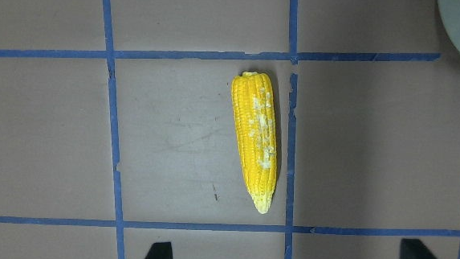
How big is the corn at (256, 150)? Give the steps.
Physical size ≈ 18.8 cm
Edge pixels: (250, 73), (261, 213)
Size in the image = √((261 − 250)² + (213 − 73)²) = 140 px
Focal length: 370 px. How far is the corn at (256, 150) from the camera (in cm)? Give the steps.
Distance from the camera = focal length × physical size / size in the image = 370 × 18.8 / 140 = 49.7 cm
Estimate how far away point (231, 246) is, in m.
0.53
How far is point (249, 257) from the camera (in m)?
0.53
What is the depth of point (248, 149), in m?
0.47
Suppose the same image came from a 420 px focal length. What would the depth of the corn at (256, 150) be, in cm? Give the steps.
Distance from the camera = focal length × physical size / size in the image = 420 × 18.8 / 140 = 56.4 cm
